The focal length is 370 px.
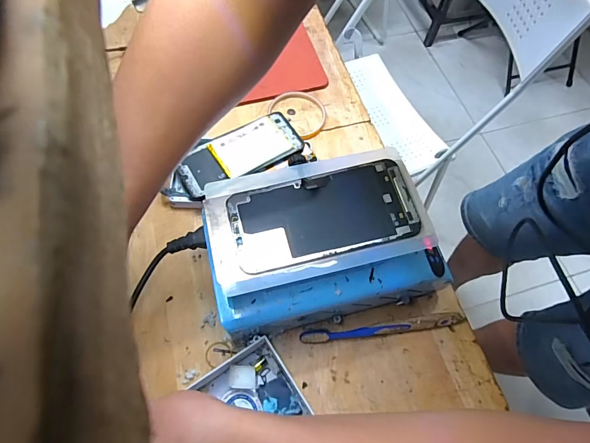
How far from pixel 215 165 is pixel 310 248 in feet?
0.70

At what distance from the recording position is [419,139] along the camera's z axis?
0.90 m

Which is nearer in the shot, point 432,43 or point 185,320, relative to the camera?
point 185,320

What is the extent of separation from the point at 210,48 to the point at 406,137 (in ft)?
2.52

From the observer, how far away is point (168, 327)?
40.8 cm

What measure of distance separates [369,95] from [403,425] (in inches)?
33.72

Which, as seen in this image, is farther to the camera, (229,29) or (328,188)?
(328,188)

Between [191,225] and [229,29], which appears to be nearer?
[229,29]

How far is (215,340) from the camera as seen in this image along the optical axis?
0.41 m

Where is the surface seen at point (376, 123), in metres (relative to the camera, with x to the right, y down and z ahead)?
(0.206, -0.245, 0.940)

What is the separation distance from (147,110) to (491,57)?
5.674 ft

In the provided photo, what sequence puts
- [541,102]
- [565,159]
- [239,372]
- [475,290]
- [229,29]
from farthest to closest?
[541,102] → [475,290] → [565,159] → [239,372] → [229,29]

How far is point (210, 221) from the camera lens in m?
0.32

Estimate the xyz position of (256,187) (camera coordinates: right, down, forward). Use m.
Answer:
(-0.034, -0.030, 0.334)

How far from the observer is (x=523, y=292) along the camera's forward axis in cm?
117.5

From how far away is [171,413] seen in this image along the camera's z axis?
0.851 ft

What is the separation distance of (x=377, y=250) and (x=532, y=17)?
0.59 meters

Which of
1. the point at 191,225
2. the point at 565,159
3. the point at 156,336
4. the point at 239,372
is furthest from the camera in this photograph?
the point at 565,159

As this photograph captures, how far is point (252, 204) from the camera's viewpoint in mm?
326

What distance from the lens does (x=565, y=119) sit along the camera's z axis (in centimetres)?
143.2

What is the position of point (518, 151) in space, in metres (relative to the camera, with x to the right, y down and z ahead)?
(0.812, -0.252, 1.355)

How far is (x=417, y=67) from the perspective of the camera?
1.55 metres

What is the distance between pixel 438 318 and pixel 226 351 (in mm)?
234
